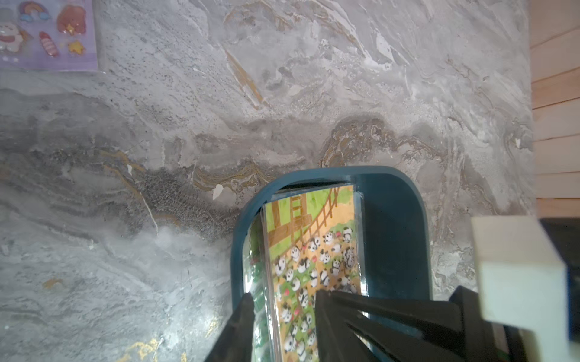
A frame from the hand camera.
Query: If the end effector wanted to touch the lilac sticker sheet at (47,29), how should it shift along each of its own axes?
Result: left by 0.151 metres; up by 0.113 metres; forward by 0.095 metres
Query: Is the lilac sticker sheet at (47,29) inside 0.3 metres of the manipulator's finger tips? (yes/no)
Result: yes
